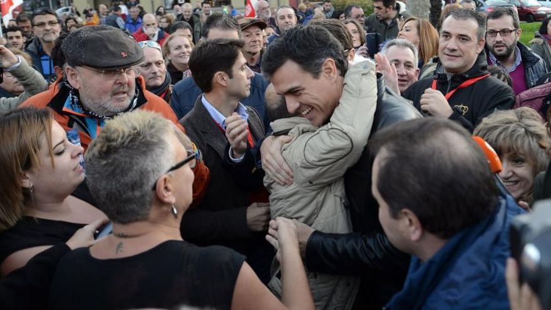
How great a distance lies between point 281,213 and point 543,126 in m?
1.49

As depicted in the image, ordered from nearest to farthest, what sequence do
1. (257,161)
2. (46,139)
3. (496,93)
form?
1. (46,139)
2. (257,161)
3. (496,93)

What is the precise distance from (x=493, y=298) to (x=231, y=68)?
242 cm

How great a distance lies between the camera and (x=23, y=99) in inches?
194

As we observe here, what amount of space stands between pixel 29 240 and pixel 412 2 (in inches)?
433

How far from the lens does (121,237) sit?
1.94 m

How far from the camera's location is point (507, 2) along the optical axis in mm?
24359

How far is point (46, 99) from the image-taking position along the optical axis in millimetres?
3609

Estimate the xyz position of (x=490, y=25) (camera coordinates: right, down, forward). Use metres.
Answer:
(2.21, -1.33, 5.50)

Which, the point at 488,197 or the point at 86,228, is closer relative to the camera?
the point at 488,197

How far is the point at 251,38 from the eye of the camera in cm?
638

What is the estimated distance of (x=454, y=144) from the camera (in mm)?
1620

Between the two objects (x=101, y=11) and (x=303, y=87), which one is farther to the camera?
(x=101, y=11)

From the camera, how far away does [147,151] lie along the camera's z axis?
6.32ft

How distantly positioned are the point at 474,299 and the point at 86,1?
3669cm

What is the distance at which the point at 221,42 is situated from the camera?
359cm

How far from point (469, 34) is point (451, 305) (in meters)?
3.01

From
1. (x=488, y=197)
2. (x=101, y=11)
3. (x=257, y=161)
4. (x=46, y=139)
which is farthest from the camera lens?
(x=101, y=11)

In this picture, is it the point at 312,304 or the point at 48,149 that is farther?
the point at 48,149

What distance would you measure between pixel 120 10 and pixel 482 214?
2155 centimetres

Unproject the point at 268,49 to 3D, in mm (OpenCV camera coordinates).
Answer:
(-34, -500, 2543)

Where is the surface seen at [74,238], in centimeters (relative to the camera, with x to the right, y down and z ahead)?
(-86, 36, 229)

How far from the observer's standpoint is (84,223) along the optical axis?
8.46 ft
